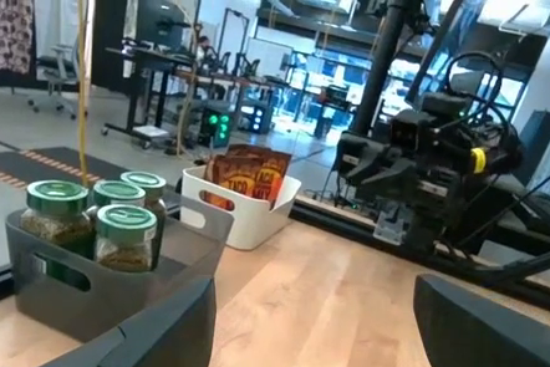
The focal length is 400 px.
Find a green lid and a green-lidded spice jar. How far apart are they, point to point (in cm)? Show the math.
Green lid: at (56, 197), depth ~ 31.0 cm
Green-lidded spice jar: at (126, 222), depth ~ 30.3 cm
Gap across the image ~ 6.0 cm
Depth gap = 31.0 - 30.3 = 0.7 cm
Distance = sqrt(gap across the image**2 + depth gap**2) = sqrt(6.0**2 + 0.7**2) = 6.0 cm
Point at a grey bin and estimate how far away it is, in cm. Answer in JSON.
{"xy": [79, 311], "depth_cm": 32.0}
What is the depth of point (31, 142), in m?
3.432
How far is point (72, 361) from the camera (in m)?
0.062
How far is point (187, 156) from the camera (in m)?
4.292
